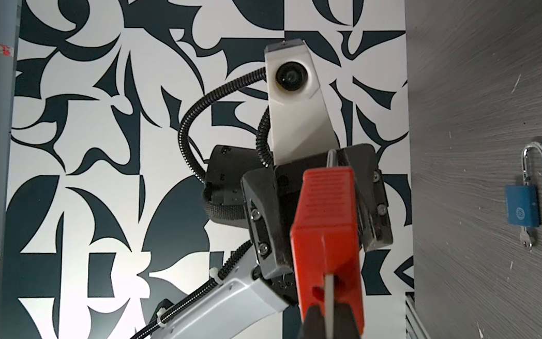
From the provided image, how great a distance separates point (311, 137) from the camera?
24.2cm

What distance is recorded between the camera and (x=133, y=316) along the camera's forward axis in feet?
2.948

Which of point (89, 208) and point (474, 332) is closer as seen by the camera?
point (474, 332)

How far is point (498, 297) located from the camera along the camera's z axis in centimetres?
36.9

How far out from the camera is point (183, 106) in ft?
2.859

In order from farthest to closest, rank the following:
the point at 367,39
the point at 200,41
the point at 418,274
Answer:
the point at 200,41 > the point at 367,39 > the point at 418,274

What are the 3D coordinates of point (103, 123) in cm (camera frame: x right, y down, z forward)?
(-38.6, -10.9, 89.8)

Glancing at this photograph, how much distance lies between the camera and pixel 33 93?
3.020 ft

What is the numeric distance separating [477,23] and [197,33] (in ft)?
2.185

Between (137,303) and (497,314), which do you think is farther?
(137,303)

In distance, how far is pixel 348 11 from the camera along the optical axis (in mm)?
809

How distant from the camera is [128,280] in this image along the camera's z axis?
0.898m

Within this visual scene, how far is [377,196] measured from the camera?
0.780ft

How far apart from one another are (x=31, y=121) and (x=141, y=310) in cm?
49.0

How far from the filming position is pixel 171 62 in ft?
2.866

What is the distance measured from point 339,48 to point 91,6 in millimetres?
613

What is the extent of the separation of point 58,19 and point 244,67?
0.466 meters

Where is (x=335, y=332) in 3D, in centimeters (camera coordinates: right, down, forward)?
(1.5, 3.4, 8.3)

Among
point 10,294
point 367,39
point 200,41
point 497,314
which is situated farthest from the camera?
point 10,294

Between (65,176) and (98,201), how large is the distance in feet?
0.312

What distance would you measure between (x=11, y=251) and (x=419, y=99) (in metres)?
0.965

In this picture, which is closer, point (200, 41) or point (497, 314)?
point (497, 314)

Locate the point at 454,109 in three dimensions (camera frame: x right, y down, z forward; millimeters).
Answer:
(266, -80, 462)
